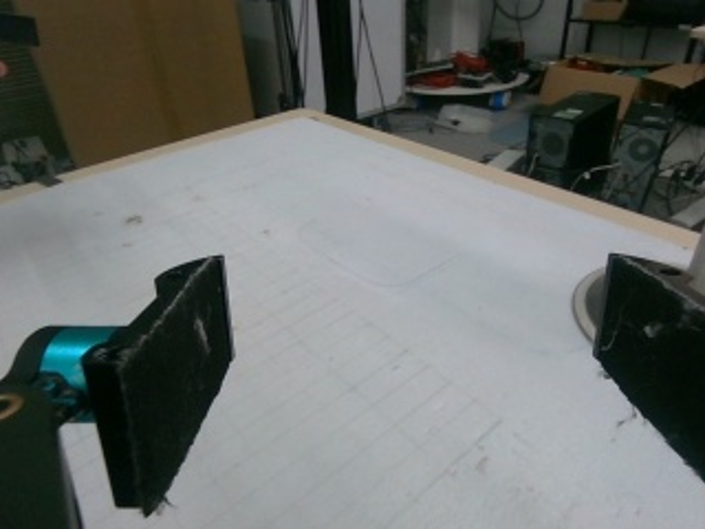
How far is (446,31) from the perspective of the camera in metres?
2.969

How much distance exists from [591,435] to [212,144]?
628 millimetres

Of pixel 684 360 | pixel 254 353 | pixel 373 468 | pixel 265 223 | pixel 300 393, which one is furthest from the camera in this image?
pixel 265 223

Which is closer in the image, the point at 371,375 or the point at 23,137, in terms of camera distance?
the point at 371,375

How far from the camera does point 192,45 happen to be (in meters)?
1.862

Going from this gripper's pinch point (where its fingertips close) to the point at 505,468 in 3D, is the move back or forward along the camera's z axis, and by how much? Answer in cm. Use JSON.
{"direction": "forward", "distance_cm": 13.7}

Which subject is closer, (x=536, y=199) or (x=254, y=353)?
(x=254, y=353)

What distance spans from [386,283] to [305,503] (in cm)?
19.2

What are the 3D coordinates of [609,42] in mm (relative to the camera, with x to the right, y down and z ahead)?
(1612, -1392, 2948)

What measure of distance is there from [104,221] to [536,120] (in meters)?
1.531

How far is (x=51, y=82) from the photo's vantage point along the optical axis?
170.7 centimetres

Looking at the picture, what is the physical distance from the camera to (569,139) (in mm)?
1599

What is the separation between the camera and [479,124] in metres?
2.636

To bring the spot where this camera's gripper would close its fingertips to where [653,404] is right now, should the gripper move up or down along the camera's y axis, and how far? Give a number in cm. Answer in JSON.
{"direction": "down", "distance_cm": 1.7}

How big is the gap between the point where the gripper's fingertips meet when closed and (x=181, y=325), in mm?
51

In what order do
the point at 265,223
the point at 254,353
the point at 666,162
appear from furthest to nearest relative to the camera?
the point at 666,162 > the point at 265,223 > the point at 254,353

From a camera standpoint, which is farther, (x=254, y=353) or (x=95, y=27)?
(x=95, y=27)

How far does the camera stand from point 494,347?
0.324 meters

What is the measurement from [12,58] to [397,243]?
7.939 feet

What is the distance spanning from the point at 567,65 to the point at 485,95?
47.9 centimetres

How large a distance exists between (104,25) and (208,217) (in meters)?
1.576

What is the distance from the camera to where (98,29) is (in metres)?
1.678

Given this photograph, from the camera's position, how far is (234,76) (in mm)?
2011

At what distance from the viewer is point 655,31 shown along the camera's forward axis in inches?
107.61

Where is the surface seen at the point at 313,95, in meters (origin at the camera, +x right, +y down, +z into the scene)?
(-0.156, -0.686, 1.949)

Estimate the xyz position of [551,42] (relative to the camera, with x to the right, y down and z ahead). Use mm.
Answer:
(1306, -1451, 3087)

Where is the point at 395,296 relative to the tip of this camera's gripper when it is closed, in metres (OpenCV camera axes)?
(0.023, 0.019, 0.265)
